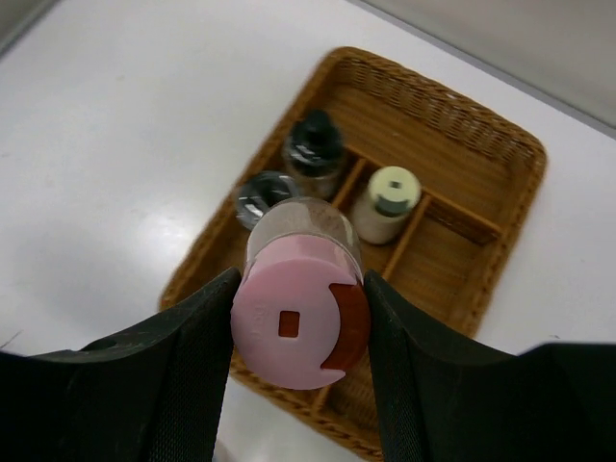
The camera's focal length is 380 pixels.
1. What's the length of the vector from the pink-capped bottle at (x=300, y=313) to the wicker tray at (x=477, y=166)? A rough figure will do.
Somewhere around 43 cm.
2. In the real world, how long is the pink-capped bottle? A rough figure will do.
It measures roughly 8 cm.
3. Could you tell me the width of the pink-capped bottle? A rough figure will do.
It measures about 4 cm.
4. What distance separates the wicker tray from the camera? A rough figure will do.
Somewhere near 48 cm.
